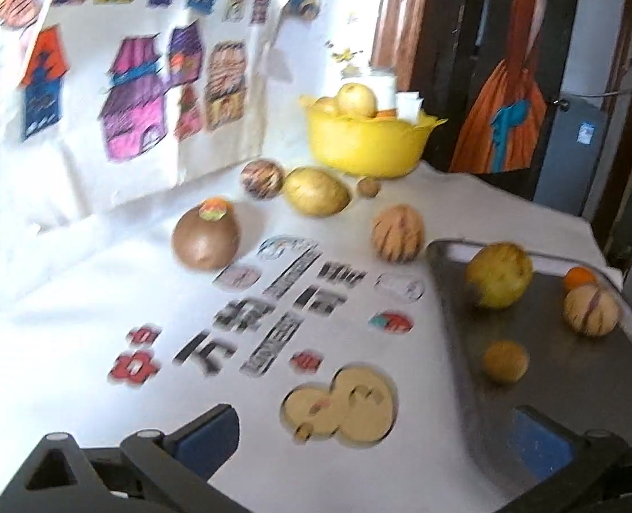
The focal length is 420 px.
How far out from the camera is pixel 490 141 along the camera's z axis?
43.52 inches

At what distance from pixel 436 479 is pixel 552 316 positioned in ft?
0.689

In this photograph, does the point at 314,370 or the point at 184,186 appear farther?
the point at 184,186

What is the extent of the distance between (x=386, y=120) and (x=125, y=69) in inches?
12.91

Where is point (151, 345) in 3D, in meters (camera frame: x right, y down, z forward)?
(-0.106, 0.053, 0.249)

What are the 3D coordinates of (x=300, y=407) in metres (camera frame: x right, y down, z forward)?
(-0.009, 0.081, 0.218)

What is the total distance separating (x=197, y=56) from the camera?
392 millimetres

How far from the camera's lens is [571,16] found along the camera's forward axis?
3.741 ft

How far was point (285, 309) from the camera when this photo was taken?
0.300 meters

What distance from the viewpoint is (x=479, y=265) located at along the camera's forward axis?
313mm

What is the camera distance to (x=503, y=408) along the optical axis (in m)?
0.223

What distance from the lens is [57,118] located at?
10.62 inches

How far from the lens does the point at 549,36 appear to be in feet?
3.598

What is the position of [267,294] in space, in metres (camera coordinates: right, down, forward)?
(-0.036, 0.028, 0.316)

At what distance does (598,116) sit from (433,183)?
5.376 ft

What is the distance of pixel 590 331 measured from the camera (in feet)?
0.932

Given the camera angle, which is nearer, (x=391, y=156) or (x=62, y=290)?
(x=62, y=290)

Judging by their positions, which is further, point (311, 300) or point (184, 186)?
point (184, 186)

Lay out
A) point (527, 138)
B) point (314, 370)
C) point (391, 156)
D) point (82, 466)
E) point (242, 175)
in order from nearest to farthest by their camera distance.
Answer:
point (82, 466)
point (314, 370)
point (242, 175)
point (391, 156)
point (527, 138)

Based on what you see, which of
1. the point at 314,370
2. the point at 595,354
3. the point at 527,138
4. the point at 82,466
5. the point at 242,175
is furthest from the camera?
the point at 527,138

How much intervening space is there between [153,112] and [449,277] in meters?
0.315

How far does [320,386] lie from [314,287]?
0.110 m

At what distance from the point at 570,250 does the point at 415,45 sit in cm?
42.5
